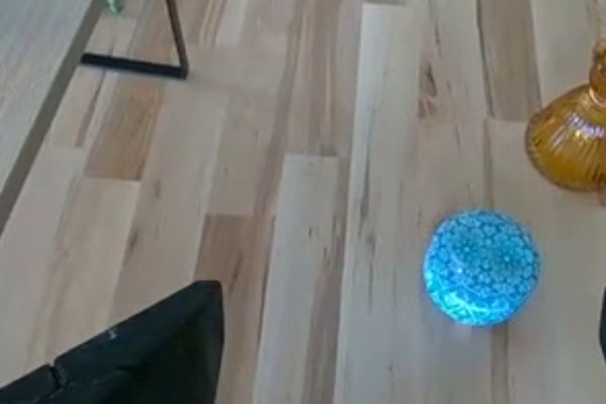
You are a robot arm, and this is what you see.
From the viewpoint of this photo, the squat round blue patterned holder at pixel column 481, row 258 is 37 centimetres away.
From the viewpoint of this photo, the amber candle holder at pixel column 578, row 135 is 44 centimetres away.
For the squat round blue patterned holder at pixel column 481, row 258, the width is 6 centimetres.
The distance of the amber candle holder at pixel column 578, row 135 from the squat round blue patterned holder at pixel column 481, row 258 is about 12 centimetres.
